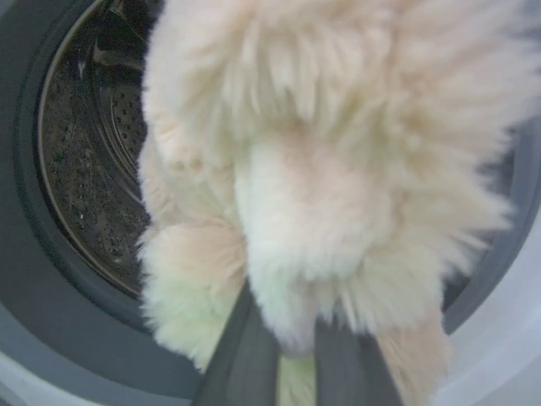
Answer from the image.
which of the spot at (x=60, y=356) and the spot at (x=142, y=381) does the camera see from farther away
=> the spot at (x=142, y=381)
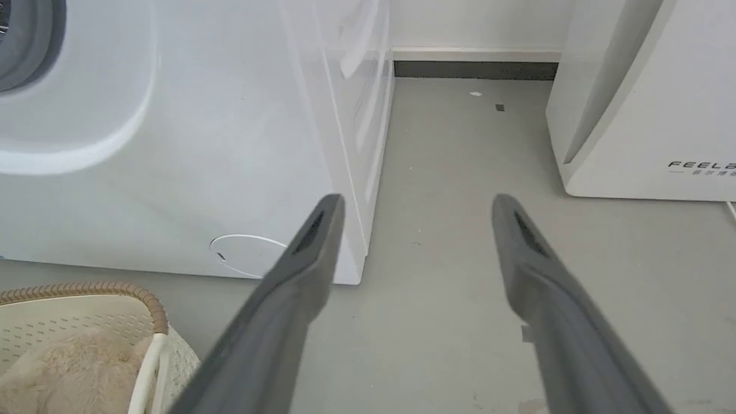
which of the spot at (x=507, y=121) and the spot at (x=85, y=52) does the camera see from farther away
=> the spot at (x=507, y=121)
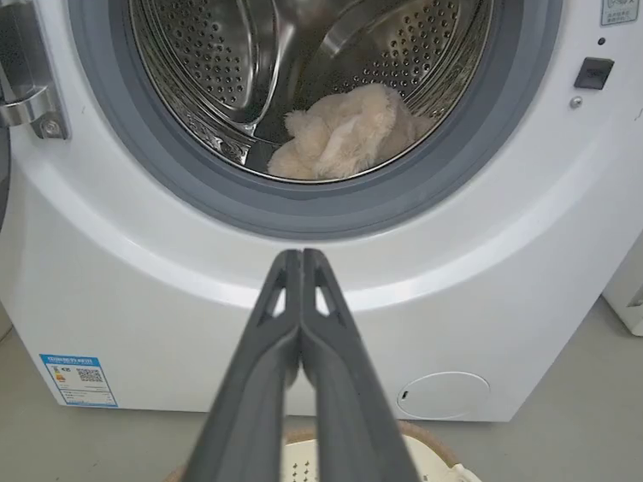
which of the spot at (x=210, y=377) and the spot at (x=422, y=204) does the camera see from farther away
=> the spot at (x=210, y=377)
